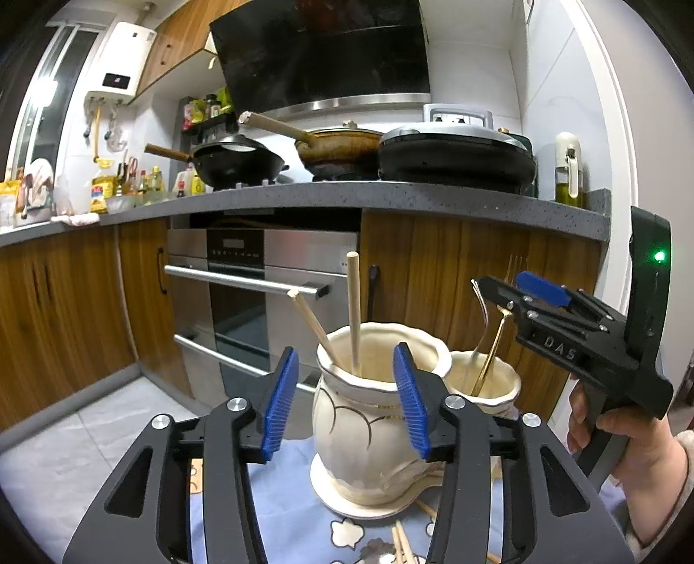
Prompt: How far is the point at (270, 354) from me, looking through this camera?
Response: I'd estimate 58.9 cm.

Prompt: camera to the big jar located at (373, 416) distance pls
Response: Approximately 13.2 cm.

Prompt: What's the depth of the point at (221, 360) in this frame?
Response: Its depth is about 59.8 cm.

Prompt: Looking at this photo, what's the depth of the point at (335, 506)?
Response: Around 15.8 cm.

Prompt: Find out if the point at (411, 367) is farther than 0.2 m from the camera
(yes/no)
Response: no

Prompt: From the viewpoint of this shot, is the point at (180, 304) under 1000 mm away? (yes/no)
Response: yes

